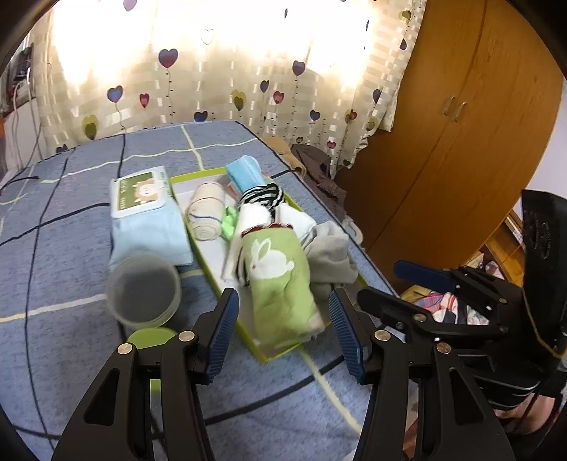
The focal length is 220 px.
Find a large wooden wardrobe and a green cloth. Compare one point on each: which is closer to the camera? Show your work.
Large wooden wardrobe: at (430, 188), depth ~ 74.0 cm
Green cloth: at (276, 268), depth ~ 19.0 cm
Depths: 19.0 < 74.0
Closer: green cloth
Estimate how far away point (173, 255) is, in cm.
20.2
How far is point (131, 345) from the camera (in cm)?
6.3
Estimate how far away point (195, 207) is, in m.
0.244
